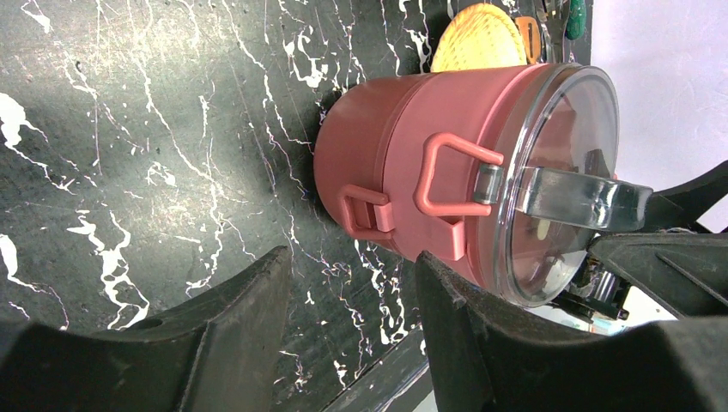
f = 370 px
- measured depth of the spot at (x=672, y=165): 61.0 centimetres
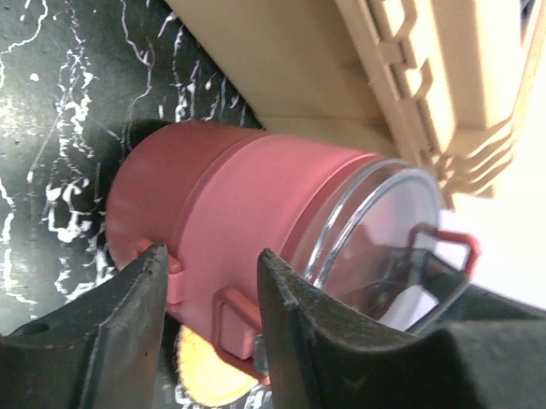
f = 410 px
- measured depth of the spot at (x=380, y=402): 5.1 centimetres
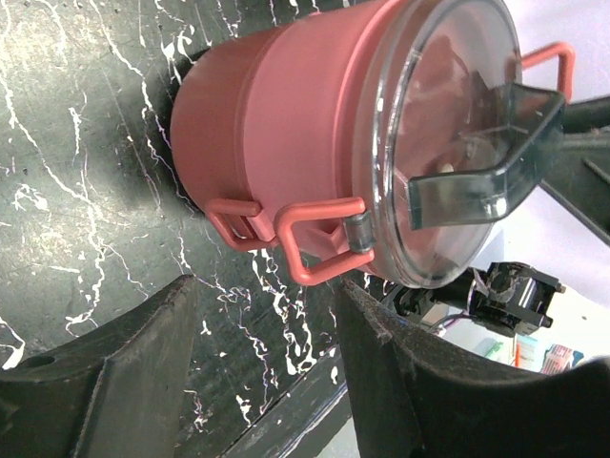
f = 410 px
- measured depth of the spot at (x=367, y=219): 17.5 centimetres
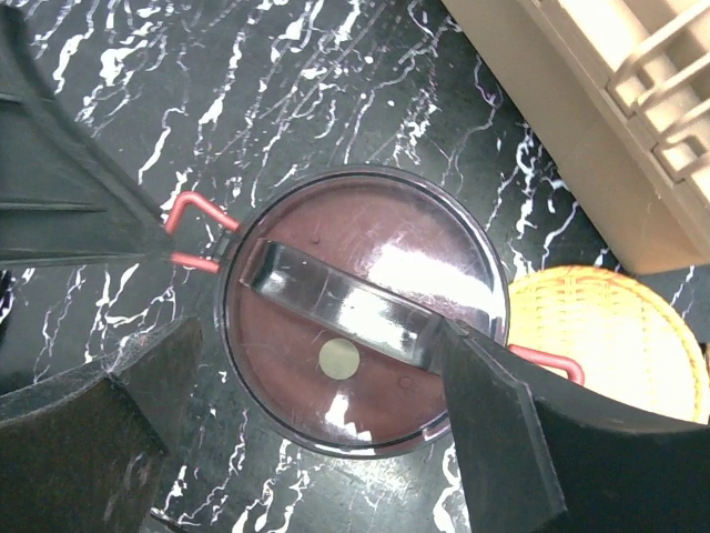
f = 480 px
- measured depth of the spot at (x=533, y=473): 8.1 centimetres
